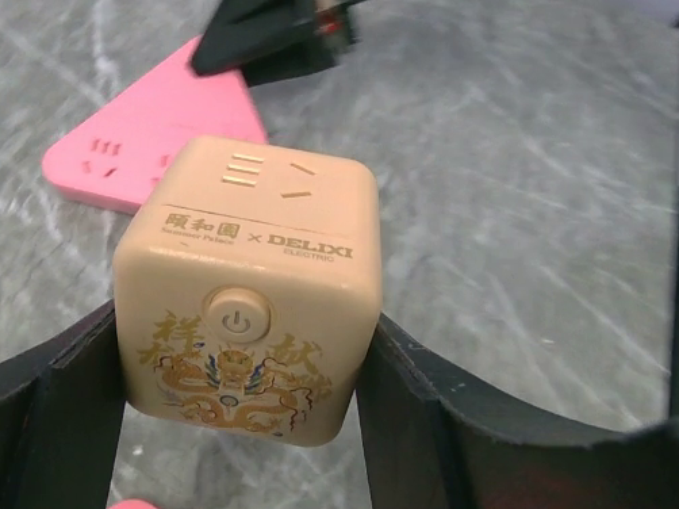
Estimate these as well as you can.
**Question:** if the fingers only open to 13cm, is the beige cube adapter too wide for them? Answer yes or no.
**Answer:** no

**Question:** Seen in the photo, is the beige cube adapter positioned left or right of the pink triangular socket block at 108,164?
**Answer:** right

**Question:** Tell me whether the beige cube adapter needs to go down or up in the image to reach the pink triangular socket block at 108,164.
**Answer:** up

**Question:** i need to know: does the beige cube adapter go farther from the camera or closer to the camera when it's moved to the pink triangular socket block at 108,164?
**Answer:** farther

